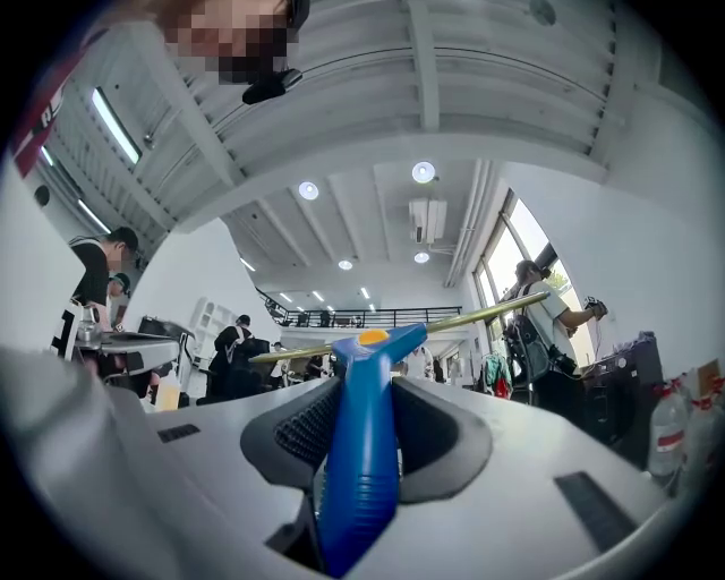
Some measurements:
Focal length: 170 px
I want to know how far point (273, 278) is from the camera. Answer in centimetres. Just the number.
841.5
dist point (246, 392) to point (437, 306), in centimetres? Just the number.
662.2
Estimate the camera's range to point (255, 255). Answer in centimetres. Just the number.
742.8
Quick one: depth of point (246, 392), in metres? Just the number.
1.394
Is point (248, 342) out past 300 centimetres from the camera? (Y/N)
N
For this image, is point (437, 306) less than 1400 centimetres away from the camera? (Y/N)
Y
